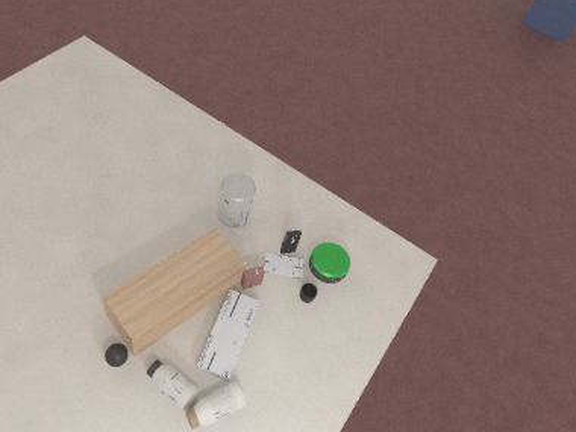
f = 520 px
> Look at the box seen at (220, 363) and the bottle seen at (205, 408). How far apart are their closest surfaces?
9 mm
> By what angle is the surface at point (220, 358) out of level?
0°
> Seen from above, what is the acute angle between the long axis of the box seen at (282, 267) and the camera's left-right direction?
6°
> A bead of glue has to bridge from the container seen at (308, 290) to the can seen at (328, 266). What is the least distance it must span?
28 mm
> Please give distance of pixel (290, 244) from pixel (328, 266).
91 mm
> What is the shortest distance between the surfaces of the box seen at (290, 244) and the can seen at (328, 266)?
34 mm
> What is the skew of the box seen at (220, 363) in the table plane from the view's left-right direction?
72°
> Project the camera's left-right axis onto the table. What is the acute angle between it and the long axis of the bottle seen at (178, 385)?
34°
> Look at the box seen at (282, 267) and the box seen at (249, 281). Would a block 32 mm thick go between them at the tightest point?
nope
